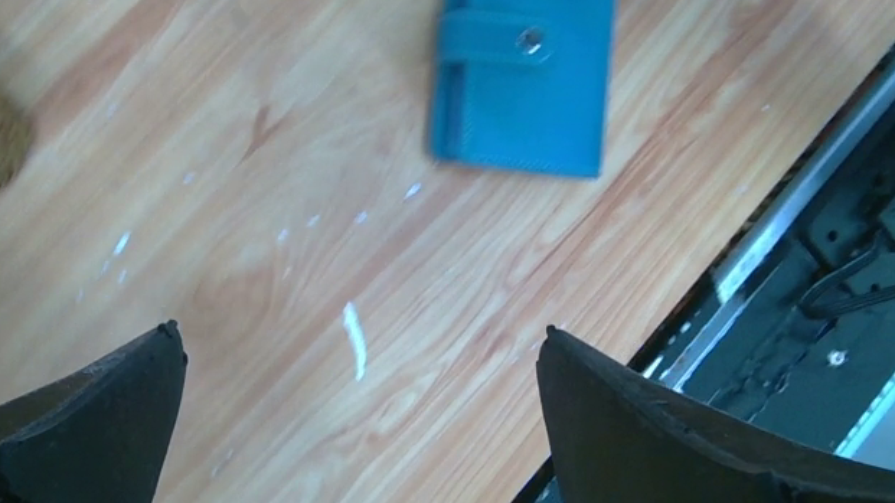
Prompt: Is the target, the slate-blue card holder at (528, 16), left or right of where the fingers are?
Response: Right

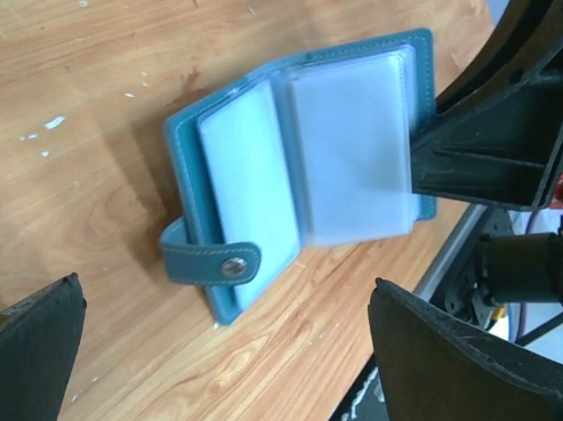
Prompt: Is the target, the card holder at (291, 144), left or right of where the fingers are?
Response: Right

